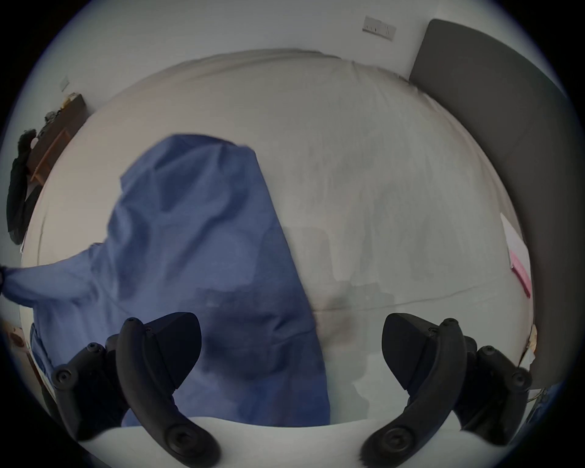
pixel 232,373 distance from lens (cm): 9.2
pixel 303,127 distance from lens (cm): 20.3
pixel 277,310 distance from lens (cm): 11.3
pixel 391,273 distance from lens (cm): 13.3
